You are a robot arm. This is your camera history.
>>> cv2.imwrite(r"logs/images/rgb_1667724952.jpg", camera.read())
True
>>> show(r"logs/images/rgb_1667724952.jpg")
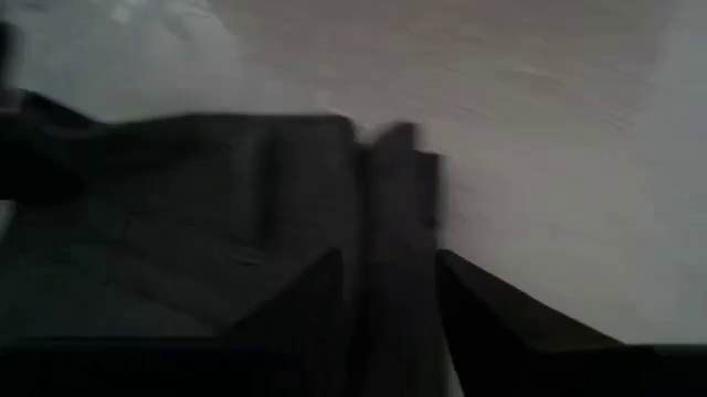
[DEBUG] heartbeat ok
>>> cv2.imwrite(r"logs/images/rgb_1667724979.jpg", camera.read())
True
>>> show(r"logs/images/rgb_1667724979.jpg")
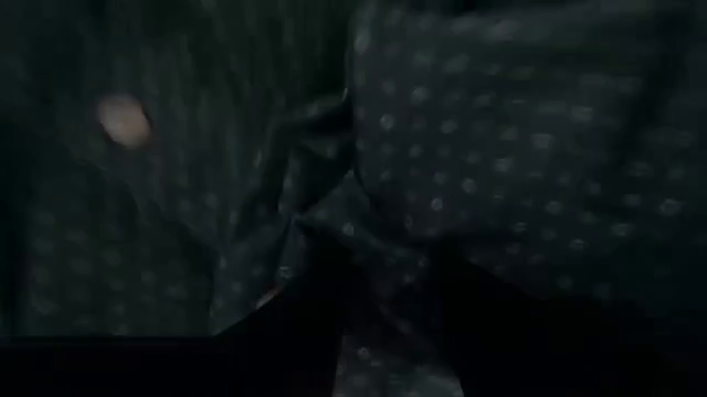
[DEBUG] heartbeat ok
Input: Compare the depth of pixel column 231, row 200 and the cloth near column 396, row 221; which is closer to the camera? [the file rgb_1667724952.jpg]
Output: cloth near column 396, row 221
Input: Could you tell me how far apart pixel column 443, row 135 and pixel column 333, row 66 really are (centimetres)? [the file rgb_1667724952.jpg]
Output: 9.2
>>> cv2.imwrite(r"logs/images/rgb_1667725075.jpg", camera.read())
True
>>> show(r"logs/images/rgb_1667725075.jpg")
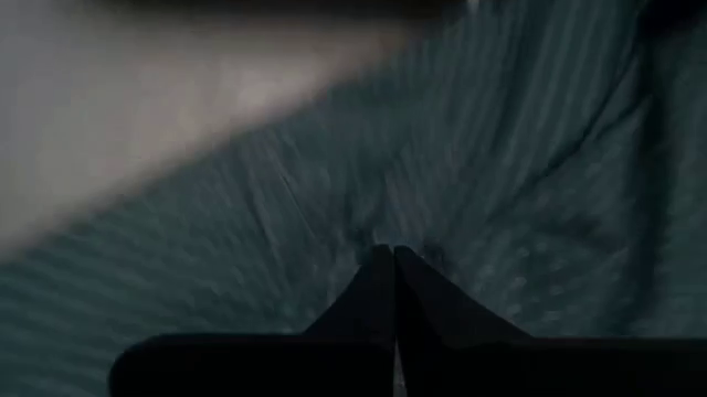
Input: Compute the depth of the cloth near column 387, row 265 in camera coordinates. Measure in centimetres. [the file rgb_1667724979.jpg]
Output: 10.1
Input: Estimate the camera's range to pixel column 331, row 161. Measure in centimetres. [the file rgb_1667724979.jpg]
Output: 11.0
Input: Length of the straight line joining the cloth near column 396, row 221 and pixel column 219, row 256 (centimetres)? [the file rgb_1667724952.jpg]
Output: 10.5
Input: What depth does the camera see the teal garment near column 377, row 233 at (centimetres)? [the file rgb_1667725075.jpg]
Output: 16.7
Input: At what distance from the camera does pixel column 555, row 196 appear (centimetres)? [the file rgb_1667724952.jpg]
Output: 16.7
